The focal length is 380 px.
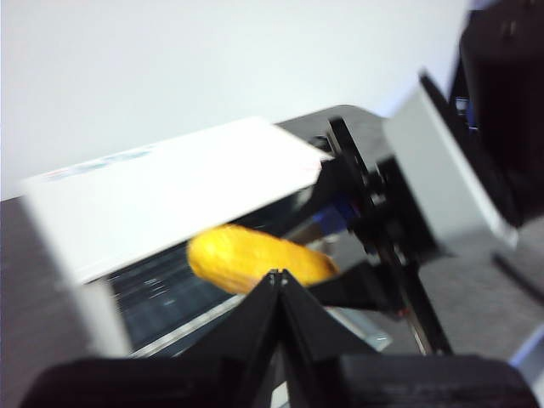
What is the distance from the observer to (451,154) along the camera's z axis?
0.178 meters

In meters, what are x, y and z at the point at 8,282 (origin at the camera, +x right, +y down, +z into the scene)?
(-0.408, 0.118, 0.586)

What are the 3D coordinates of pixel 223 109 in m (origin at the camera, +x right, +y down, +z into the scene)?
(-0.133, -0.233, 0.944)

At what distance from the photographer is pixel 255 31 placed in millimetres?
883

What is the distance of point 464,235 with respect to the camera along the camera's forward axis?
0.593 feet

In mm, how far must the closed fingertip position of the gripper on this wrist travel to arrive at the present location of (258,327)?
34

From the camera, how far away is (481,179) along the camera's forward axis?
0.572ft

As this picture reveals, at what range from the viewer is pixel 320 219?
27.0cm

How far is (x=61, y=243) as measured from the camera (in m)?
0.374

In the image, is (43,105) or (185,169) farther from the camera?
(43,105)

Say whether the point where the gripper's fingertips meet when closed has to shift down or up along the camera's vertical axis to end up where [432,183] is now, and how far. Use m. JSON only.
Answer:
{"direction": "up", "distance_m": 0.040}

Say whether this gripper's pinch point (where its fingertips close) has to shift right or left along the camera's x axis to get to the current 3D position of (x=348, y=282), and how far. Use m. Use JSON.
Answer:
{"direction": "right", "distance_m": 0.041}

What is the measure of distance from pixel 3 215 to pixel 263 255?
0.686 meters

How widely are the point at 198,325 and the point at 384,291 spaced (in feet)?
1.094

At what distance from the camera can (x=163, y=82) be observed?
32.00 inches

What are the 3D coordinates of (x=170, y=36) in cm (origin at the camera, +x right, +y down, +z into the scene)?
(-21.5, -33.4, 77.2)

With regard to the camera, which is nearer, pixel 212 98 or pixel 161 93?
pixel 161 93

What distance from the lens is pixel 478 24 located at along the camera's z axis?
0.183 meters

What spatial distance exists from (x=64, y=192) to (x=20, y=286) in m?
0.241

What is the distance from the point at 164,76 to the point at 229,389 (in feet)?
2.742

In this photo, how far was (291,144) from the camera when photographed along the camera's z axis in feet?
1.824

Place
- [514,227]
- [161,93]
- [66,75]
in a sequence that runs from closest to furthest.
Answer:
[514,227]
[66,75]
[161,93]

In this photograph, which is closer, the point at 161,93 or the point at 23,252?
the point at 23,252

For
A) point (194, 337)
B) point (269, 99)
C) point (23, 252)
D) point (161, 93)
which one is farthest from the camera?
point (269, 99)

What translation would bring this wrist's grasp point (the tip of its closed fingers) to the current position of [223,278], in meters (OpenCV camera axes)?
(-0.033, 0.014, 0.106)

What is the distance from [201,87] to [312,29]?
0.331 meters

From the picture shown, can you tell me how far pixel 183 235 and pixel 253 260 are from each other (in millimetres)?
183
